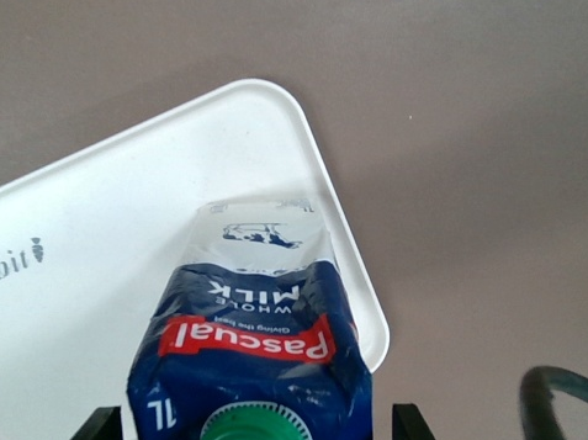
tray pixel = (78, 314)
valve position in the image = Not in view
